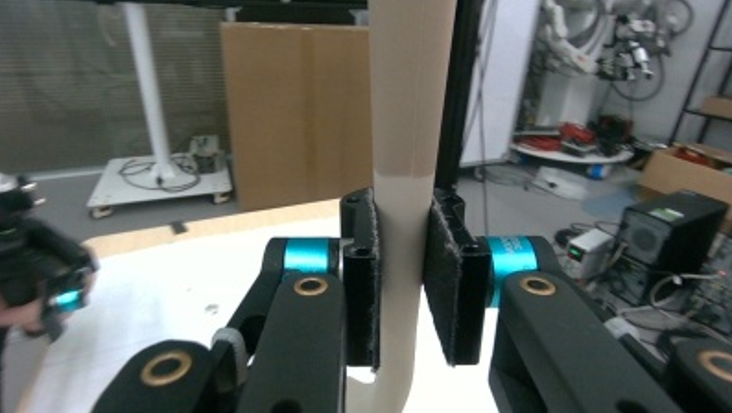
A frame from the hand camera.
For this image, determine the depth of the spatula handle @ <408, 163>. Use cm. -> It's 8.8 centimeters away.
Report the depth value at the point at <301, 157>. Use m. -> I'd estimate 2.076 meters.
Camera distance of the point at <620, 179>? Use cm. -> That's 272.0 centimeters.
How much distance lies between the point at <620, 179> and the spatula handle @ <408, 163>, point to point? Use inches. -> 123.6 inches or so.
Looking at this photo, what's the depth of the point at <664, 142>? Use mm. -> Estimated at 2789 millimeters.
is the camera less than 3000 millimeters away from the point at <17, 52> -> yes
